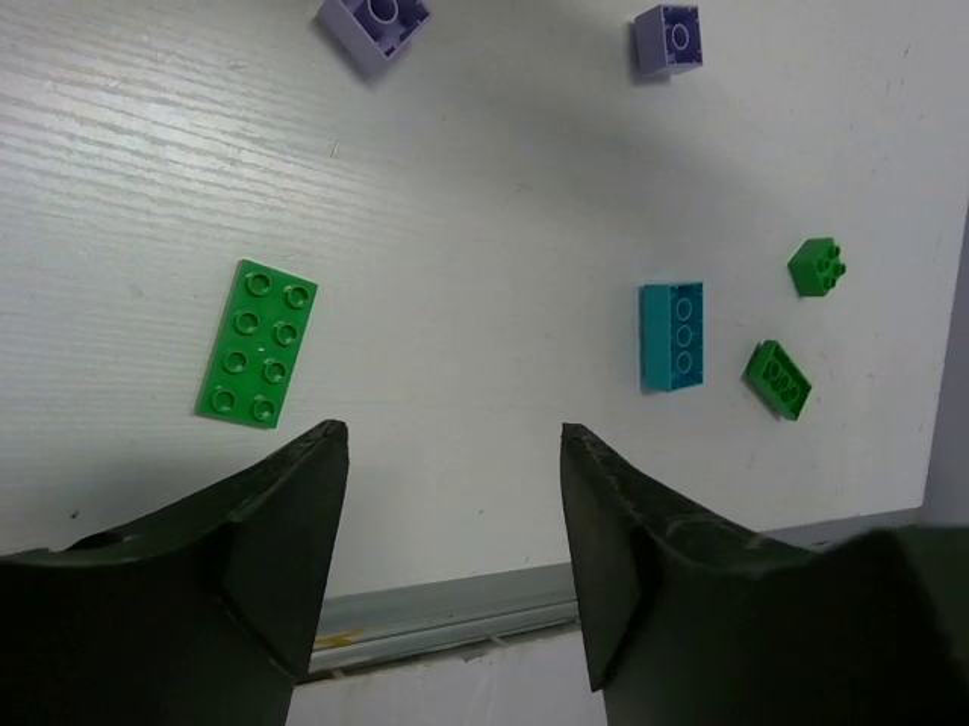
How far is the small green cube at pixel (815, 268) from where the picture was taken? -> 427 millimetres
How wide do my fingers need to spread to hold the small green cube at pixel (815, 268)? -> 36 millimetres
